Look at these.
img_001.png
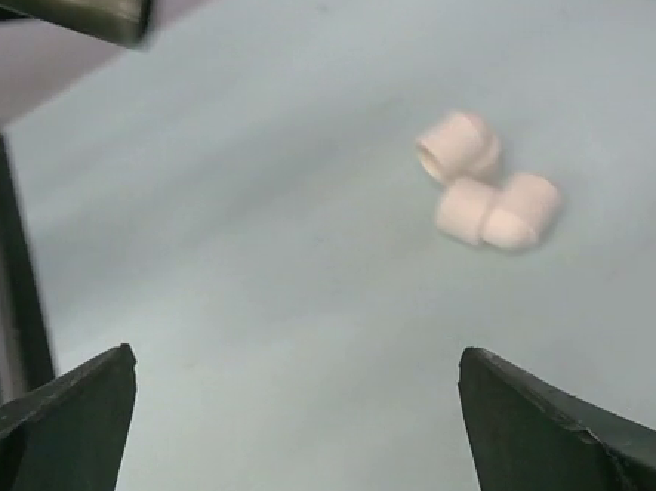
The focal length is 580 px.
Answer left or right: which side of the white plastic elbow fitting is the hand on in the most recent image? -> left
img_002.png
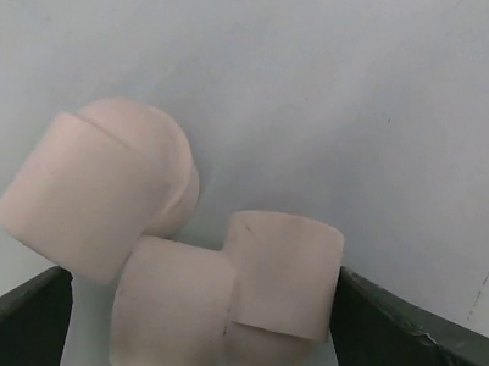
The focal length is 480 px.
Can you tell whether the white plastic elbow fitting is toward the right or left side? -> left
